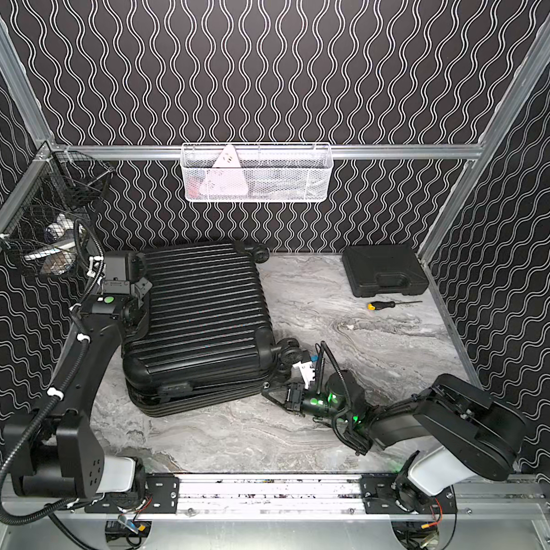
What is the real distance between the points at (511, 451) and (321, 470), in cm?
44.2
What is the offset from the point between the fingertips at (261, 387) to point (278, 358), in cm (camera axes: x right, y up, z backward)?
3.7, 7.5, 3.7
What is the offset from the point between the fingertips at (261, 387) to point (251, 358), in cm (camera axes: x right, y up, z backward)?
-2.3, 7.9, 5.4
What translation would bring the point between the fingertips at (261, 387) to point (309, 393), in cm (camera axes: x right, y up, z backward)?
10.3, 0.1, 5.5
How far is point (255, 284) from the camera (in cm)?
87.3
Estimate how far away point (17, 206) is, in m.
0.778
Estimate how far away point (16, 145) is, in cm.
83.5
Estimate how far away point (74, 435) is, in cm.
40.5
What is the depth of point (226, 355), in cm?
75.0
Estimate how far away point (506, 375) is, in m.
0.871
